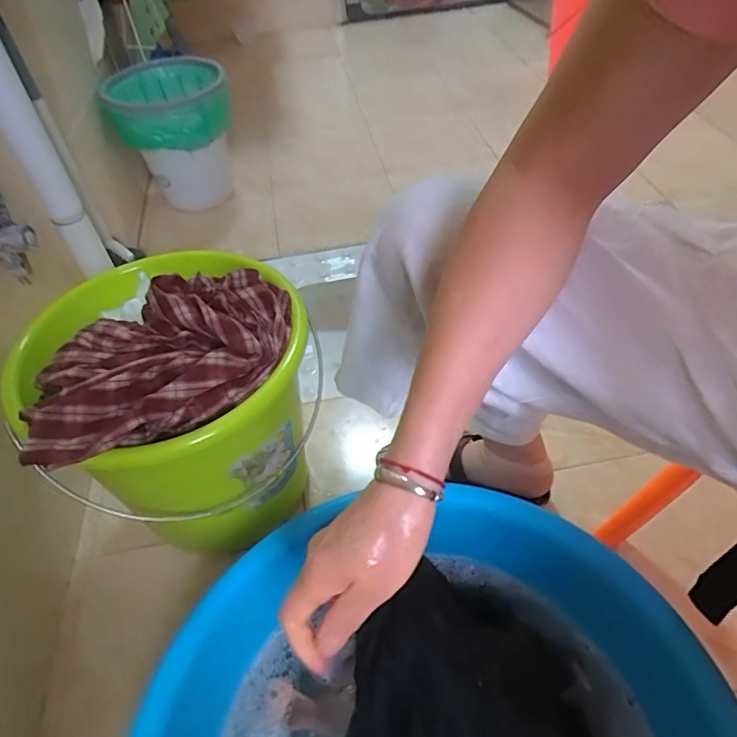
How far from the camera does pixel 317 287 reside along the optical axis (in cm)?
110.9

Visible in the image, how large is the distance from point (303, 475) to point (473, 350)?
476mm

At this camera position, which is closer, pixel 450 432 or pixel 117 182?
pixel 450 432

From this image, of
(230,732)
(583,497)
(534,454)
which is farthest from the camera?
(583,497)

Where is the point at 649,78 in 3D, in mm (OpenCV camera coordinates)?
(137, -142, 255)

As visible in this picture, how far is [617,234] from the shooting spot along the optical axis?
382mm

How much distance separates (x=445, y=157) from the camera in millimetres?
1427

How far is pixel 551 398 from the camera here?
44.9 cm

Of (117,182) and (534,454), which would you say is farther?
(117,182)

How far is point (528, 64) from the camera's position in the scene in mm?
1653

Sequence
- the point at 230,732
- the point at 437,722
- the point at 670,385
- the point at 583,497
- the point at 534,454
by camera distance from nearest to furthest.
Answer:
the point at 437,722
the point at 670,385
the point at 230,732
the point at 534,454
the point at 583,497

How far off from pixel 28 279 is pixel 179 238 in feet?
2.142

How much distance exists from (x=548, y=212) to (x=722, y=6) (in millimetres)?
123

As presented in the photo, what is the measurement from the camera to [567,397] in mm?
452

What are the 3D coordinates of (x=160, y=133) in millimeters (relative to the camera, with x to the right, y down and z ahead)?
(-432, -487, 1081)

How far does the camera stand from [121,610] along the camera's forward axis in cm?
67.8

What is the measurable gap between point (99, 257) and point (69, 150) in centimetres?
24.4

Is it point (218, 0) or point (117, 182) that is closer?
point (117, 182)

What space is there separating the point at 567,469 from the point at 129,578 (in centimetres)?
63.0

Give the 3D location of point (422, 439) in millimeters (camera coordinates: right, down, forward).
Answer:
(33, 43, 319)

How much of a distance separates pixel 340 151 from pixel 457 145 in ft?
1.086

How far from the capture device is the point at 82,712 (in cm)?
60.0

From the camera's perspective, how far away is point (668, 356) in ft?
1.217
